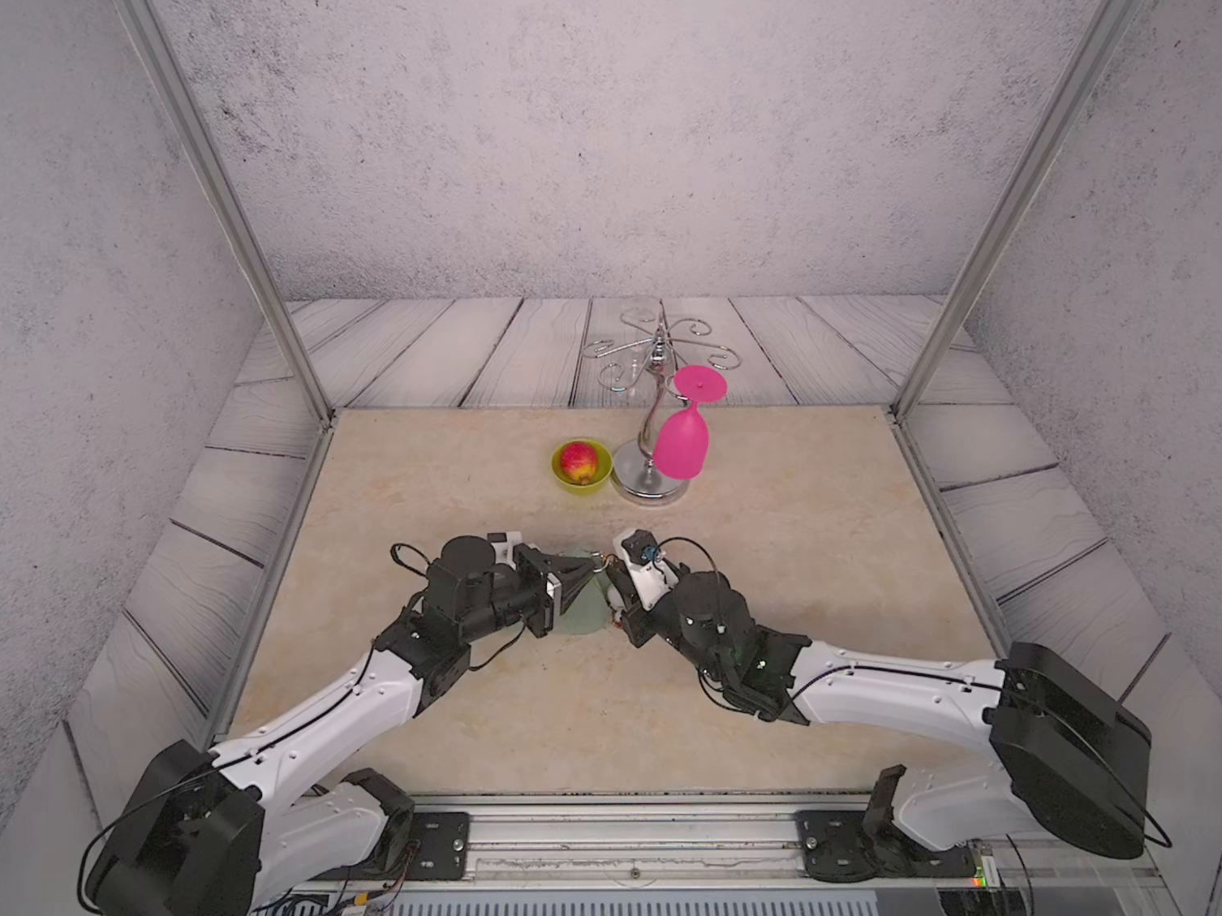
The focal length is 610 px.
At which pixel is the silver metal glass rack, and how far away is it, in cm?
(657, 341), 90.6 cm
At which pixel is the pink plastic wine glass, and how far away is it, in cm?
(682, 439), 91.1 cm
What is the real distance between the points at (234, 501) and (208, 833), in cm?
66.3
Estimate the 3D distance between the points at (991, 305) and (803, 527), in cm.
47.8
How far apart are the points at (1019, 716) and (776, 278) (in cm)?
78.7
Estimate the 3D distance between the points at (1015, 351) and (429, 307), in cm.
96.3
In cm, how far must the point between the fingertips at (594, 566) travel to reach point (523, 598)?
11.8
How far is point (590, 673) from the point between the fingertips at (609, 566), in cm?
19.2
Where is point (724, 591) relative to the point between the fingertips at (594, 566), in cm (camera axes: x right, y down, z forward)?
12.6, -0.5, -16.6
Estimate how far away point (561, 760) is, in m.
0.82
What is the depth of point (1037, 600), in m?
0.92
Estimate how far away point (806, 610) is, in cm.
95.4
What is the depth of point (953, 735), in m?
0.49
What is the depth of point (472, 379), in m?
1.22
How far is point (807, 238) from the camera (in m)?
1.00
